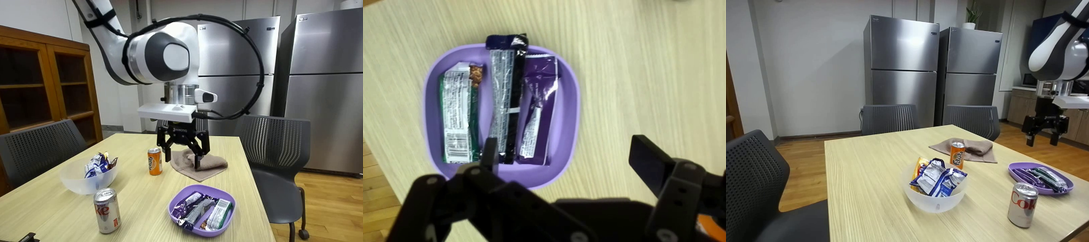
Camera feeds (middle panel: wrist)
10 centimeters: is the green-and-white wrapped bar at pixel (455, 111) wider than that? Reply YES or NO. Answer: NO
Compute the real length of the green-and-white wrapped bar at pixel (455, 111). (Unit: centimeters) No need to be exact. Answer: approx. 12 centimeters
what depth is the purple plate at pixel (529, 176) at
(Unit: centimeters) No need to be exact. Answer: approx. 34 centimeters
